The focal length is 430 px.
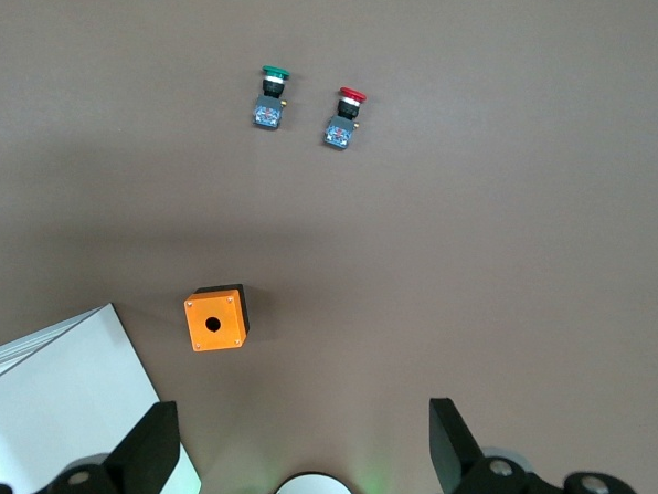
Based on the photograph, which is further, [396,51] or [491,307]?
[491,307]

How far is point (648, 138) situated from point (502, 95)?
0.222 metres

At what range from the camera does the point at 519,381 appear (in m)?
0.687

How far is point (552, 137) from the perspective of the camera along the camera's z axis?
609 millimetres

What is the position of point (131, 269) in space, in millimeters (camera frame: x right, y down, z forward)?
(-305, 34, 661)

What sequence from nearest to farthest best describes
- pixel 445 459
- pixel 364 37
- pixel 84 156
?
pixel 445 459 < pixel 364 37 < pixel 84 156

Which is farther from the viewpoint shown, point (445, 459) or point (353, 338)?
point (353, 338)

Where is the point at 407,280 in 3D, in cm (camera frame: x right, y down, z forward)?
(12.1, 5.1, 65.6)

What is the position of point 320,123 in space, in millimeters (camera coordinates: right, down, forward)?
(-12, -177, 613)

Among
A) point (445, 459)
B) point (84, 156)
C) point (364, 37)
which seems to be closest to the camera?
point (445, 459)

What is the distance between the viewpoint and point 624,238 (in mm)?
636

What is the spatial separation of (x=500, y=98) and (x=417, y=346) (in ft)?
1.276

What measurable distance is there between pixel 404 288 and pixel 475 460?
55.3 cm

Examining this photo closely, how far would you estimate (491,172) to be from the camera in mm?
621

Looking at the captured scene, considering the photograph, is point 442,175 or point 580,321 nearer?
point 442,175

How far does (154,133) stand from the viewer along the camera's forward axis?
0.620m

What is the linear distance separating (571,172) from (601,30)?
193 millimetres

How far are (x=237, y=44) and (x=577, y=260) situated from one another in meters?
0.591

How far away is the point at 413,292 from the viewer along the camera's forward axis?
2.165 feet

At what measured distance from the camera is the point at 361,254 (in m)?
0.650

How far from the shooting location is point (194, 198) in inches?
25.11

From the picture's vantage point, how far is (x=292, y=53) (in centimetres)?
59.5

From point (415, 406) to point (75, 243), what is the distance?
597mm
